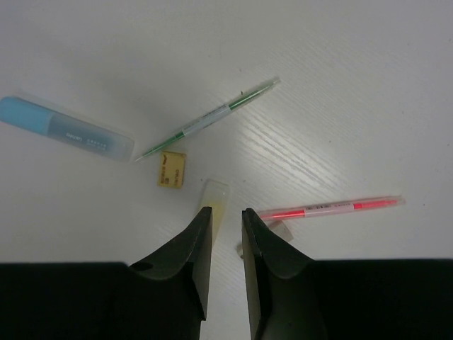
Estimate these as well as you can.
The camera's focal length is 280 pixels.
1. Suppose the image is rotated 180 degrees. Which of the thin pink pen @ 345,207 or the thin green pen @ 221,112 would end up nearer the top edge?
the thin pink pen
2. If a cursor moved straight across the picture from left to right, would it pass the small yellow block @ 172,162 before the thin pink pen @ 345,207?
yes
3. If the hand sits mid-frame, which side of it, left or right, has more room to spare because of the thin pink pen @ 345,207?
left
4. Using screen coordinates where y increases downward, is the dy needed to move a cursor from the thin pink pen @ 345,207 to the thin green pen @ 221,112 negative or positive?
negative
